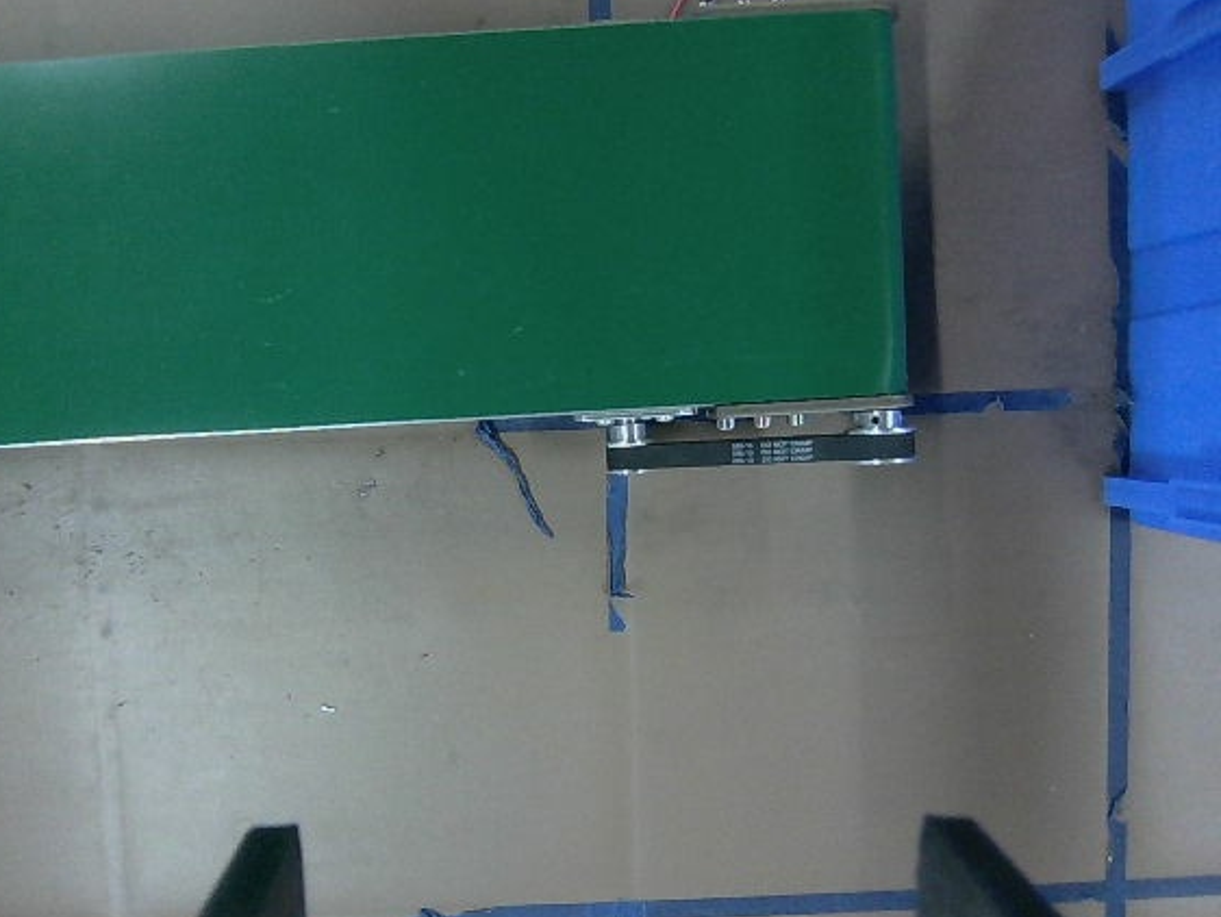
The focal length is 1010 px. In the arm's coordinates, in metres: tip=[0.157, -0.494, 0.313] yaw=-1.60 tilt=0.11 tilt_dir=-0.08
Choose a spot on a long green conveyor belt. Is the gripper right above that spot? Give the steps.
Long green conveyor belt: pixel (605, 218)
Going straight down, the gripper lands at: (555, 600)
Gap right in the picture ≈ 0.020 m
Gap up in the picture ≈ 0.160 m
Picture right, in the arm's axes = (cos(yaw), sin(yaw)) = (cos(-1.60), sin(-1.60)) = (-0.029, -1.000)
Picture up, in the arm's axes = (-sin(yaw), cos(yaw)) = (1.000, -0.029)
Move = gap right × picture right + gap up × picture up = 0.020 × (-0.029, -1.000) + 0.160 × (1.000, -0.029) = (0.159, -0.025) m
Target = tip + move = (0.157, -0.494) + (0.159, -0.025) = (0.316, -0.519) m
Length of the move = √(0.159² + (-0.025)²) = 0.161 m
Lined up (within 0.02 m)? 0.161 ≥ 0.02, so no
